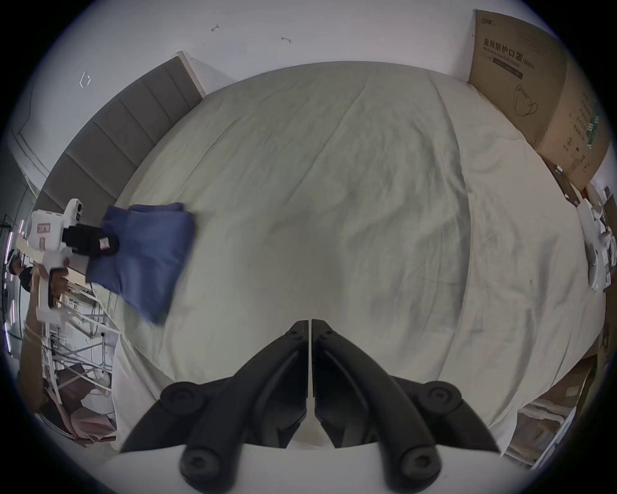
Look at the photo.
Which is closest to the camera between the spot at 460,218 and the spot at 374,123?
=> It looks like the spot at 460,218 is nearer.
Distance, the spot at 460,218 to the spot at 374,123?
=> I'd say 21.8 centimetres.
The spot at 288,177 is how far from the spot at 336,328?
=> Looks like 19.8 centimetres.
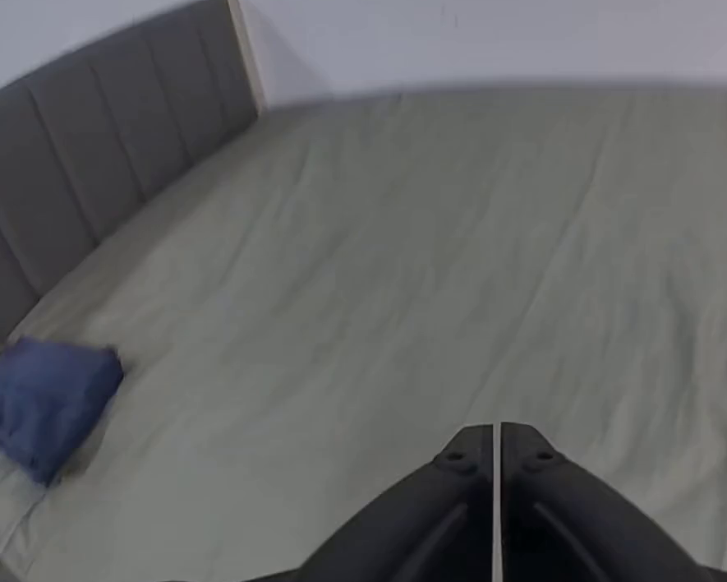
Which is closest to the camera between the spot at 585,454 and the spot at 312,463?
=> It looks like the spot at 585,454 is nearer.
Distance, the spot at 550,363 to the spot at 312,463?
=> I'd say 22.1 centimetres.
The spot at 540,256 is how far from the spot at 543,517?
=> Looks like 45.2 centimetres.
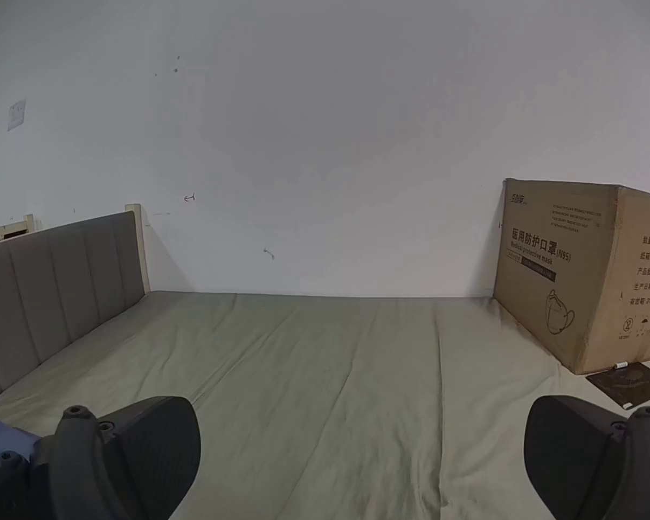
Which is closest to the camera between the spot at 228,325 and the spot at 271,282?
=> It looks like the spot at 228,325 is nearer.
Distance, the spot at 228,325 to the spot at 339,126?
=> I'd say 78.1 centimetres.
The spot at 103,224 is how far from the spot at 253,332?
=> Looks like 68.9 centimetres.
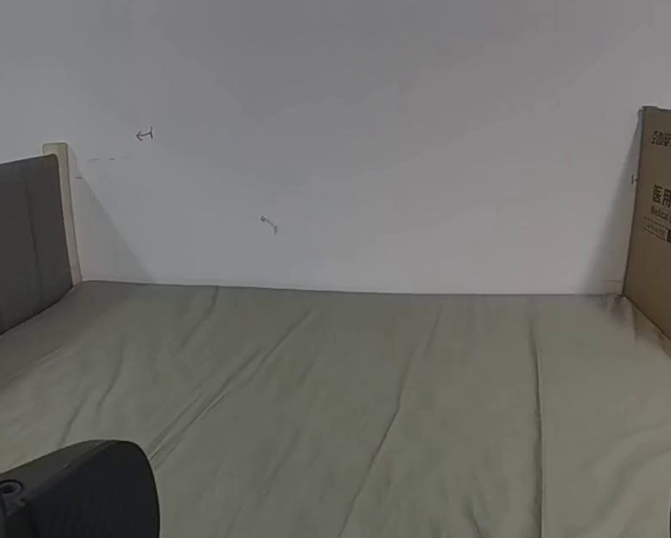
Which is closest to the camera between the spot at 632,105 and the spot at 653,389?
=> It looks like the spot at 653,389 is nearer.
Distance, the spot at 653,389 to the spot at 179,536?
=> I'd say 74.9 centimetres.
The spot at 260,450 is how far from the spot at 261,20?
=> Looks like 92.0 centimetres.
